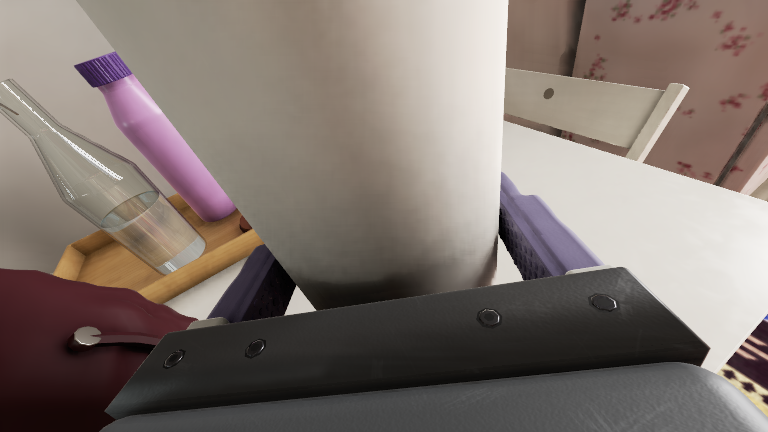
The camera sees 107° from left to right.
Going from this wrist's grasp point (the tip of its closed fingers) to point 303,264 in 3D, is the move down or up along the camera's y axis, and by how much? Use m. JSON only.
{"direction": "down", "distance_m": 0.017}

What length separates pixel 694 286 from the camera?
28.4 cm

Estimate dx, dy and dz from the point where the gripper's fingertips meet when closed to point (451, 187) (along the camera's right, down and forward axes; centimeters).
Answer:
(1.1, -0.2, -8.8)

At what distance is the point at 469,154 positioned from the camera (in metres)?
0.064

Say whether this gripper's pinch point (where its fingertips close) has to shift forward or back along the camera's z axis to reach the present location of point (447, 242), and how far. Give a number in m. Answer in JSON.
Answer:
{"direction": "back", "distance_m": 0.078}

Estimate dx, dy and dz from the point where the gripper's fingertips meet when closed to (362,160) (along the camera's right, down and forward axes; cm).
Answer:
(-0.8, -0.6, -10.1)

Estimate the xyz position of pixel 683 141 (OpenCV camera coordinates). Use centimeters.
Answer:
(101.6, -25.3, 97.5)

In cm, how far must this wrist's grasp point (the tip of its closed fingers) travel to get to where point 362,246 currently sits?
8.8

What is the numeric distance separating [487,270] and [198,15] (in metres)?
0.101

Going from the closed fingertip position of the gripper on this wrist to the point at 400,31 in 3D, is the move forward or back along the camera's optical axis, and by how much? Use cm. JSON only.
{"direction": "back", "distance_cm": 11.1}

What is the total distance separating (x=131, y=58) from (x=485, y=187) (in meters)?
0.077

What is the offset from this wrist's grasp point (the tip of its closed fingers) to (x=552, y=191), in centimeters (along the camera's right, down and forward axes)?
(24.2, -3.2, 26.9)

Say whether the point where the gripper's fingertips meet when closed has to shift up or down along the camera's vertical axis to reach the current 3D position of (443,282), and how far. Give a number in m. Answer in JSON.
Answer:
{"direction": "down", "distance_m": 0.023}

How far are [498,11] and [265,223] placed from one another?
0.066m

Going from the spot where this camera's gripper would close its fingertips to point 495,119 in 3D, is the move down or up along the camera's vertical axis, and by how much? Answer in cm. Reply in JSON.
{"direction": "up", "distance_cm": 1.9}

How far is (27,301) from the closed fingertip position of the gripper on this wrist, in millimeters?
273

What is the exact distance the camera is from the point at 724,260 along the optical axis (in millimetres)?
295

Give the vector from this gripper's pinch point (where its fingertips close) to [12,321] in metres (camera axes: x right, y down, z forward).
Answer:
(-0.253, 0.075, 0.040)

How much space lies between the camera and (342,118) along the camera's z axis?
46 mm

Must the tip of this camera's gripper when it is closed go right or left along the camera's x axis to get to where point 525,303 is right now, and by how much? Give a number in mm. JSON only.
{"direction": "right", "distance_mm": 24}
